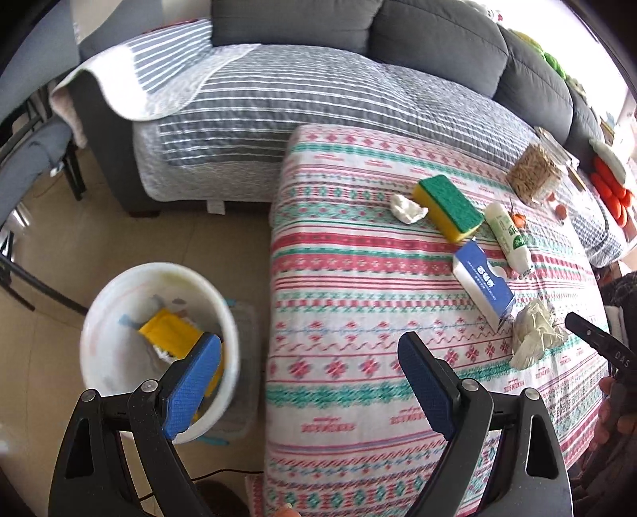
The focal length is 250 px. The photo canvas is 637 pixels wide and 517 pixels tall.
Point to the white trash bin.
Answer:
[100, 318]

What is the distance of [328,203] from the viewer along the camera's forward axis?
0.894 ft

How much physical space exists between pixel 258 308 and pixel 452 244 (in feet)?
1.375

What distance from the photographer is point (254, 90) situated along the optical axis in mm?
343

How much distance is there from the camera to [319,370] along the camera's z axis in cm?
18.6

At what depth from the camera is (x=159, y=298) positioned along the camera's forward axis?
0.278 metres

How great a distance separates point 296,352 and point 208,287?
4.32 inches

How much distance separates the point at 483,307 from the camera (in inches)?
8.64

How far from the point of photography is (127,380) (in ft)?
0.737

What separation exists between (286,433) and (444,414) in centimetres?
14.3

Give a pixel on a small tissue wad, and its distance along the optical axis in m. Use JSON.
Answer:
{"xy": [408, 209], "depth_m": 0.261}

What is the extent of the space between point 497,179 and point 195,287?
0.544m

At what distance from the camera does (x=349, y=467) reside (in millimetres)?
144

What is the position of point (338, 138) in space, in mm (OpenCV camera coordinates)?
(42, -198, 334)

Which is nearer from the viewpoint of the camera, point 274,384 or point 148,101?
point 274,384

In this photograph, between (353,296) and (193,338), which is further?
(193,338)

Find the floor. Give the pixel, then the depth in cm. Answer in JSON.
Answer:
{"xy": [179, 239], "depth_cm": 61.3}

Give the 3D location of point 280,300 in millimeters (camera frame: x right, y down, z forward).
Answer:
(-28, 29, 220)

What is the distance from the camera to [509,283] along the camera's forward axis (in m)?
0.249

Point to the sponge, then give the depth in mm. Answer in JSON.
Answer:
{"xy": [448, 207], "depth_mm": 255}

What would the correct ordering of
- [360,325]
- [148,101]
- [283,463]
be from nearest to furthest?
[283,463], [360,325], [148,101]
